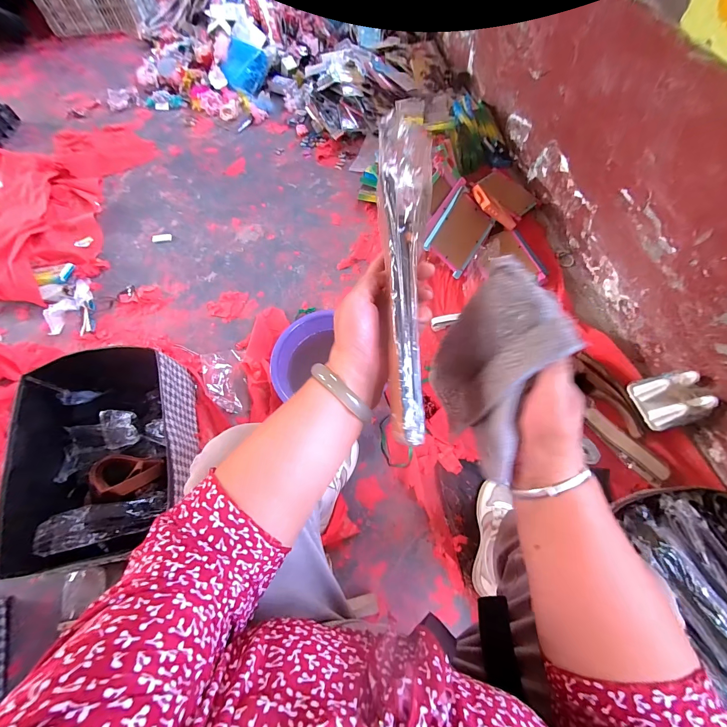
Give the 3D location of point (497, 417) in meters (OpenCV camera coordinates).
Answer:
(0.112, 0.045, 0.273)

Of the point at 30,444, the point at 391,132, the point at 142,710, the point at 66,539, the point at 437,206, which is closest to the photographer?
the point at 142,710

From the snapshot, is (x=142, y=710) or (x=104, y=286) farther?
(x=104, y=286)

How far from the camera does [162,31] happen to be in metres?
1.614

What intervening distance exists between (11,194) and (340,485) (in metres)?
1.575

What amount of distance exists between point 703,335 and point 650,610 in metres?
0.813

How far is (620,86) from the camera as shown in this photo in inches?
31.69

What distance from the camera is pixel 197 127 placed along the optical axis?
4.430 ft

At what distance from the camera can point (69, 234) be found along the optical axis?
1083 mm

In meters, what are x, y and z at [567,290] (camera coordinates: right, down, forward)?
(0.633, -0.226, 1.006)

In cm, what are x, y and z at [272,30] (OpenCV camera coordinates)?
(-41.6, -152.5, 148.7)

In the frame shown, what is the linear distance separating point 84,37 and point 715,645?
10.318ft

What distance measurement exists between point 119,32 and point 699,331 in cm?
283.1

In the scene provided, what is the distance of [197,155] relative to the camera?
1.288 m

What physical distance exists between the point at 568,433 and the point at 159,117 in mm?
1897

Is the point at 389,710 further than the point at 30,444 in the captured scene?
No

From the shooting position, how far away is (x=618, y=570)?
242mm

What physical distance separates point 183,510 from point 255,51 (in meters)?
1.854

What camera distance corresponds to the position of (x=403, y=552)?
731 mm

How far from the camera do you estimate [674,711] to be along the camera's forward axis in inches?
8.34

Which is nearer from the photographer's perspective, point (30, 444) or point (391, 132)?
point (30, 444)

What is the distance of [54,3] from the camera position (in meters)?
1.576

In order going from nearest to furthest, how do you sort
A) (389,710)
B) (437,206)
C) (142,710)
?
(142,710) → (389,710) → (437,206)
